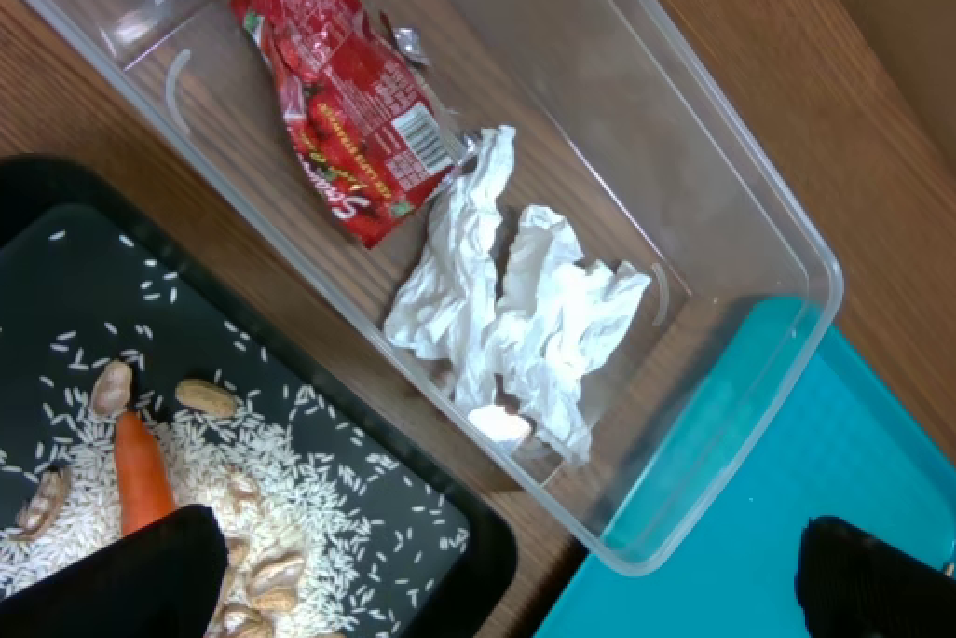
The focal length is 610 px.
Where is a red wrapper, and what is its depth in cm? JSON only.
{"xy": [364, 127], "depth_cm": 28.1}
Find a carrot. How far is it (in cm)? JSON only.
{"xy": [144, 489], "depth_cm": 24.4}
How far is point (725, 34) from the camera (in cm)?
40.1
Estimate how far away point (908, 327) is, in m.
0.46
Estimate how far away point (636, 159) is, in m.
0.33
